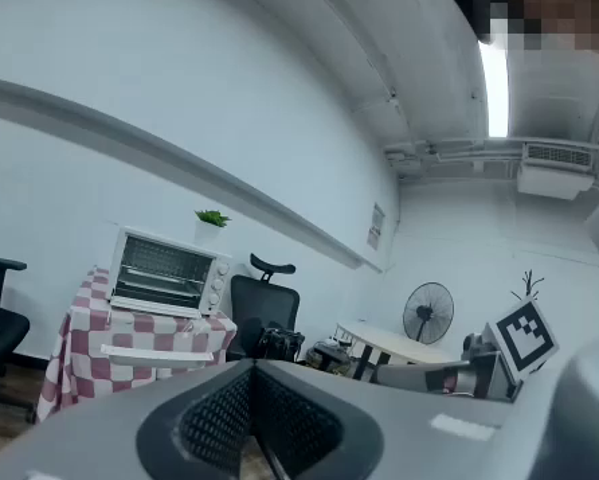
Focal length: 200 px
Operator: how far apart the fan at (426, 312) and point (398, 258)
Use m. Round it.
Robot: About 0.9 m.
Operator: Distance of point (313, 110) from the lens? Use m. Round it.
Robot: About 1.7 m.
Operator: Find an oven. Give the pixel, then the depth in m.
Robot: (168, 272), 0.8 m
